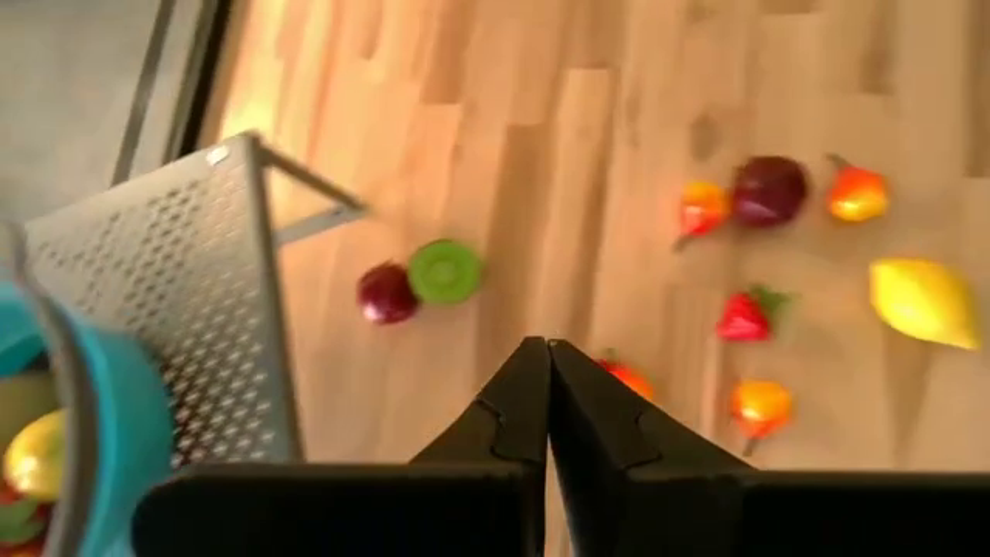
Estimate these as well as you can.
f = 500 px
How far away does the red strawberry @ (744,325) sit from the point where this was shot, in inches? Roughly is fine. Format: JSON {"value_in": 12}
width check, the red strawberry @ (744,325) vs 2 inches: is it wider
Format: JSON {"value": false}
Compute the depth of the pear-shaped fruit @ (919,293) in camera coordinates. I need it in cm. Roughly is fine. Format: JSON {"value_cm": 28}
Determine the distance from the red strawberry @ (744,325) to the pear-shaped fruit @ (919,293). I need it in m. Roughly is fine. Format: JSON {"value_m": 0.09}
